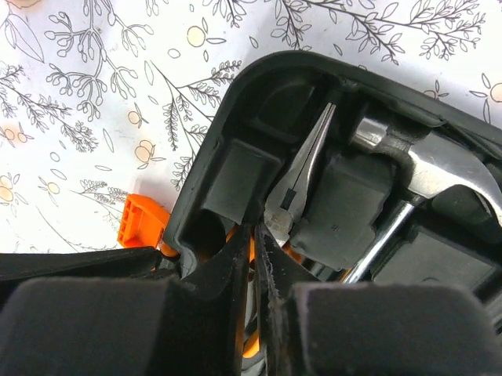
Distance from the jaw tips to the pliers at (302, 184) along the approach axis? [millimeters]
5 millimeters
Sideways move to line up with the pliers at (302, 184), please.
A. right: 21 millimeters
B. left: 21 millimeters
A
